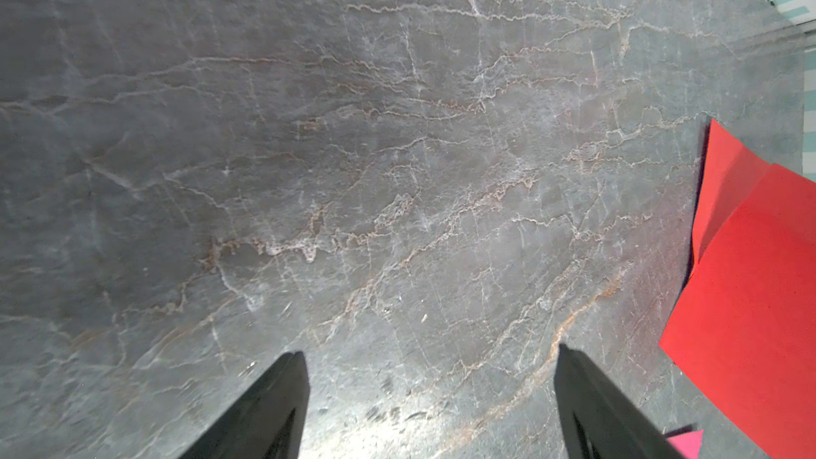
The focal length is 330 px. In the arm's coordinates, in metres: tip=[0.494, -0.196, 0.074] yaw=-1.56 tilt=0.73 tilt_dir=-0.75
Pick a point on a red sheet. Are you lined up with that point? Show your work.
Red sheet: at (784, 320)
Spot straight below the gripper: (358, 316)
Gap right in the picture ≈ 0.304 m
Gap up in the picture ≈ -0.039 m
Picture right, in the arm's axes = (cos(yaw), sin(yaw)) = (cos(-1.56), sin(-1.56)) = (0.011, -1.000)
Picture up, in the arm's axes = (-sin(yaw), cos(yaw)) = (1.000, 0.011)
Move = gap right · picture right + gap up · picture up = 0.304 · (0.011, -1.000) + (-0.039) · (1.000, 0.011) = (-0.036, -0.304) m
Goal = tip + move = (0.494, -0.196) + (-0.036, -0.304) = (0.458, -0.500) m
Length of the move = √((-0.036)² + (-0.304)²) = 0.306 m
Lined up (within 0.02 m)? 0.306 ≥ 0.02, so no
